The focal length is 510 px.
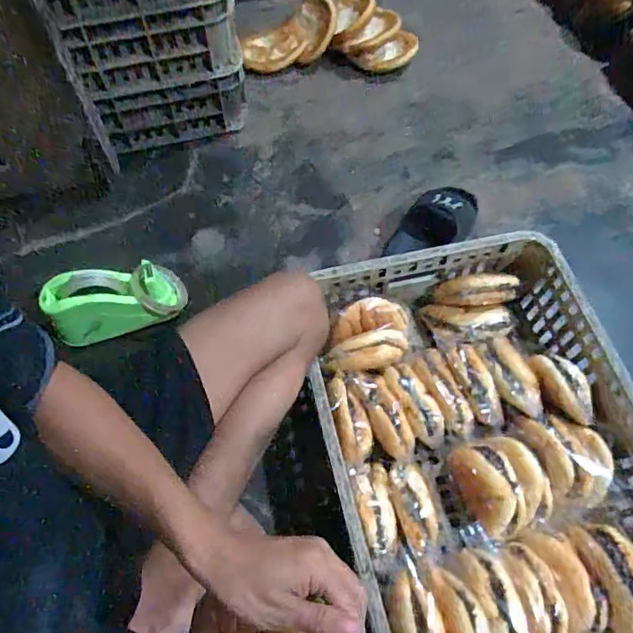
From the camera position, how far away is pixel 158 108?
42.96 inches

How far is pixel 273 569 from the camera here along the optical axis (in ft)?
1.032

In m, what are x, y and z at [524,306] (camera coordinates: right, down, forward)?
(0.366, -0.014, 0.903)

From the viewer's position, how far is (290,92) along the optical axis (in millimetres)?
1257

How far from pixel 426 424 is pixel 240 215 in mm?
593

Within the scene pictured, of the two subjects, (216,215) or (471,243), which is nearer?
(471,243)

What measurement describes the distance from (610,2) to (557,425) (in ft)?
3.613

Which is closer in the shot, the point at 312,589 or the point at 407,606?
the point at 312,589

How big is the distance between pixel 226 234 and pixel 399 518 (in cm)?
65.7

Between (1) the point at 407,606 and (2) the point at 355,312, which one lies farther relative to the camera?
(2) the point at 355,312

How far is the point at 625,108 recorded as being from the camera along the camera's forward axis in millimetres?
1261

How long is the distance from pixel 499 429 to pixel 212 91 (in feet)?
2.818

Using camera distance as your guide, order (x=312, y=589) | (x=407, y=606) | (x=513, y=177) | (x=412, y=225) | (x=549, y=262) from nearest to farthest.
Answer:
(x=312, y=589) < (x=407, y=606) < (x=549, y=262) < (x=412, y=225) < (x=513, y=177)

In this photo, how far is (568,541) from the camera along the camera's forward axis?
2.188 feet

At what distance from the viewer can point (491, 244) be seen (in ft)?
2.760

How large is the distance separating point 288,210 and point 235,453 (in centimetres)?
63.4

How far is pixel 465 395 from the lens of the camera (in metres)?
0.766

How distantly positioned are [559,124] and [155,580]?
130.4 cm

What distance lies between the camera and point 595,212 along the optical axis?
1118mm

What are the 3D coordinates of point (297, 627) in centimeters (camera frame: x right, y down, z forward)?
(-1.2, 19.5, 30.2)

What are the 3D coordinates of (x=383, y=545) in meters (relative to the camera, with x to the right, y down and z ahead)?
(0.090, 0.307, 0.657)

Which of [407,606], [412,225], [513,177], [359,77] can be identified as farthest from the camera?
[359,77]

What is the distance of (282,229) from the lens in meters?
1.085
